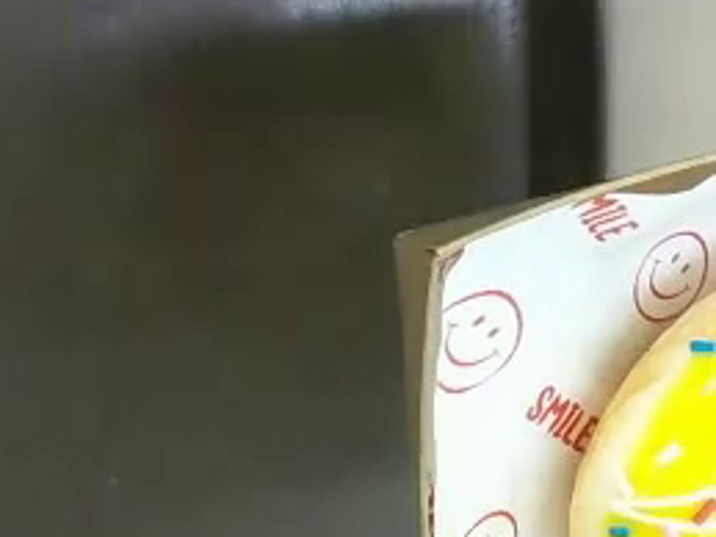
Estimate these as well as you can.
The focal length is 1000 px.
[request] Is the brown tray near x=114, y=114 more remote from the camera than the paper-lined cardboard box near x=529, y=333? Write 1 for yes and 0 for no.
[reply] 1
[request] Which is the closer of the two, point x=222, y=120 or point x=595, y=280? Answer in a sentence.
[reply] Point x=595, y=280 is the nearer one.
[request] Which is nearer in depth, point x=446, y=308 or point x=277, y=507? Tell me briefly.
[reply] Point x=446, y=308.
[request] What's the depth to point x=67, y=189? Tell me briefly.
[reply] 0.301 meters from the camera.
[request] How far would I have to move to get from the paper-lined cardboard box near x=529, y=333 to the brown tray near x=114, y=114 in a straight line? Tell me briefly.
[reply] ~0.185 meters
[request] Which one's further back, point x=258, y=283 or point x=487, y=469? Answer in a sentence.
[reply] I think point x=258, y=283.
